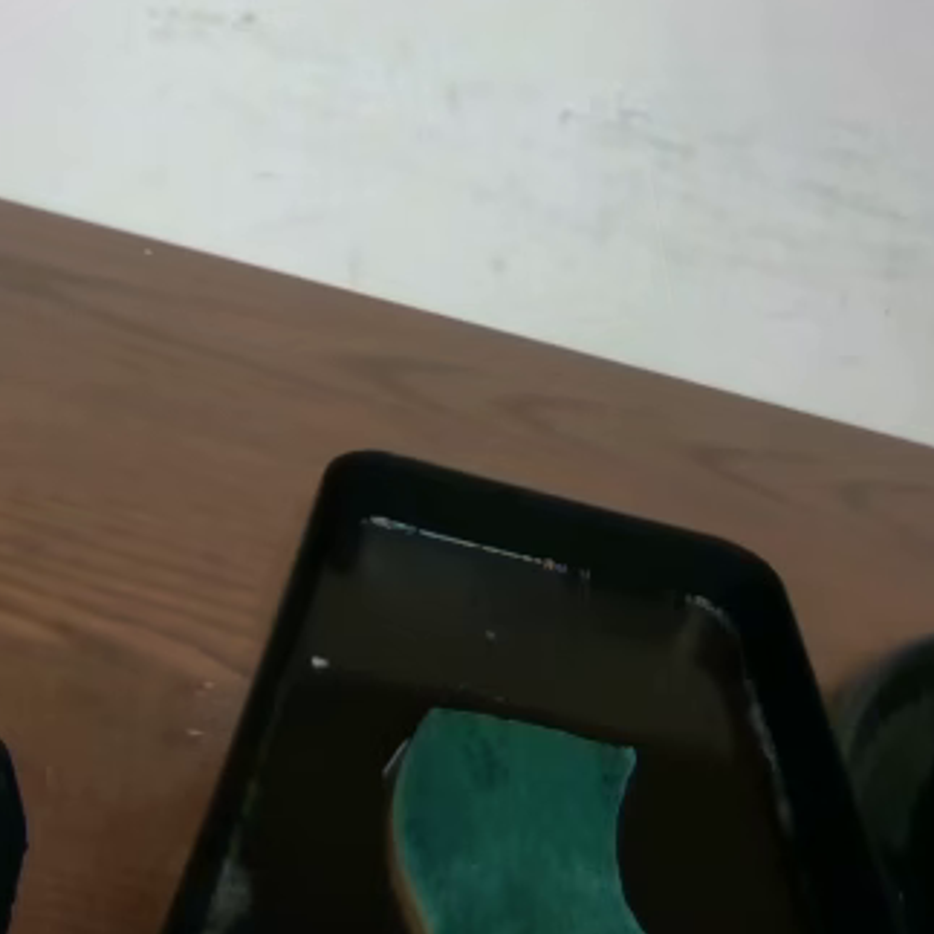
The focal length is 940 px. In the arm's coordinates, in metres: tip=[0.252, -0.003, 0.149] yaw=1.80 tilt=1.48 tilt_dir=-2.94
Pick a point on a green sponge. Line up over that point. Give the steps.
Green sponge: pixel (510, 787)
Where the gripper would land: below the image
Offset right in the image ≈ 0.048 m
Offset up in the image ≈ 0.114 m
Image right, in the arm's axes = (cos(yaw), sin(yaw)) = (cos(1.80), sin(1.80)) = (-0.227, 0.974)
Image up, in the arm's axes = (-sin(yaw), cos(yaw)) = (-0.974, -0.227)
Move = offset right × image right + offset up × image up = 0.048 × (-0.227, 0.974) + 0.114 × (-0.974, -0.227) = (-0.122, 0.021) m
Target = tip + move = (0.252, -0.003) + (-0.122, 0.021) = (0.130, 0.018) m
Distance to move = √((-0.122)² + 0.021²) = 0.124 m
Lined up before moving (within 0.02 m)? 0.124 ≥ 0.02, so no
